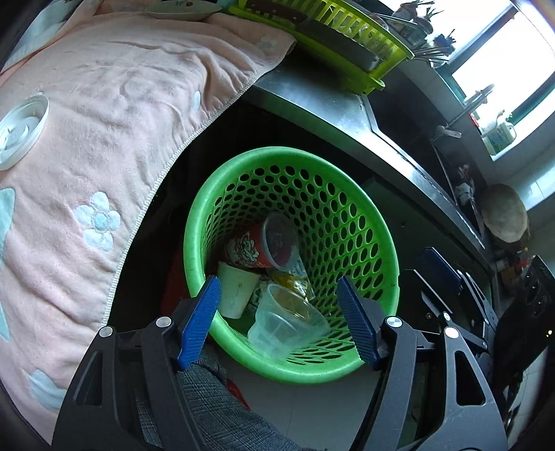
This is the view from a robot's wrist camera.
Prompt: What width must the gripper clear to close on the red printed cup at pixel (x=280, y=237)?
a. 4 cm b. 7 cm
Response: b. 7 cm

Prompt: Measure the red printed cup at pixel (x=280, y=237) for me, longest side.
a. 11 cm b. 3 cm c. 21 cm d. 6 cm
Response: a. 11 cm

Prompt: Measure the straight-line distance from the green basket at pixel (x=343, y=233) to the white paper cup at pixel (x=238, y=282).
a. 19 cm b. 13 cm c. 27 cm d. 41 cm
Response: a. 19 cm

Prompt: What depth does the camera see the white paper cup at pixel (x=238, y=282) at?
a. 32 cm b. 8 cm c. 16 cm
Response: a. 32 cm

